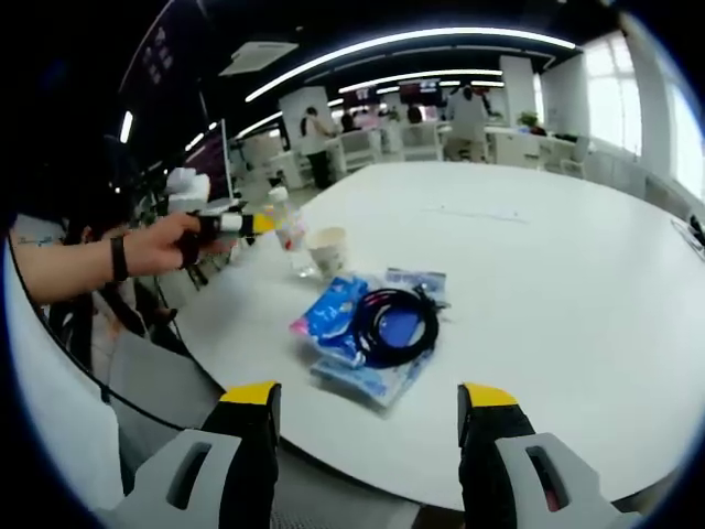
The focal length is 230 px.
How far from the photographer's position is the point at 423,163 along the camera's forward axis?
1.018 metres

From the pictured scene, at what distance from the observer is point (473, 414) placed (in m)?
0.074

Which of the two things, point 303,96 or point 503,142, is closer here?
point 503,142

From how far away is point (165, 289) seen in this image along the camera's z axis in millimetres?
1136

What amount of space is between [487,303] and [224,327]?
0.462 metres

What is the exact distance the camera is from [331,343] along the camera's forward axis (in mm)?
272

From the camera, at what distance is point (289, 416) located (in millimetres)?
233

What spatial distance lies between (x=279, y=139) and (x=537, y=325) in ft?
16.706

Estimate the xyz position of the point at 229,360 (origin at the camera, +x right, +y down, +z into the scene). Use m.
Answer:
(-0.218, 0.142, 0.315)

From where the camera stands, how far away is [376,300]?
32.2cm

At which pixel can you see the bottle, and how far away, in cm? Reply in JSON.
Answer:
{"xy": [290, 230], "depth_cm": 39.5}

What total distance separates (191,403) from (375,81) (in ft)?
16.574

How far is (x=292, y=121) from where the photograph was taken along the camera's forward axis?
3.928 metres

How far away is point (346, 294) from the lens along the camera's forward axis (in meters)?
0.351

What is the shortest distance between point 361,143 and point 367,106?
0.828 m

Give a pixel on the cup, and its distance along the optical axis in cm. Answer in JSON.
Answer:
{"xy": [329, 251], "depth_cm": 37.1}

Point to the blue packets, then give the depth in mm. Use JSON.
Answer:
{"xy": [336, 314], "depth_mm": 324}

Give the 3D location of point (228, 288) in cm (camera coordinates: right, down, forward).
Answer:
(-32.3, 3.3, 48.9)

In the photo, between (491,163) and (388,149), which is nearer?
(491,163)

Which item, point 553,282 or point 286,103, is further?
point 286,103
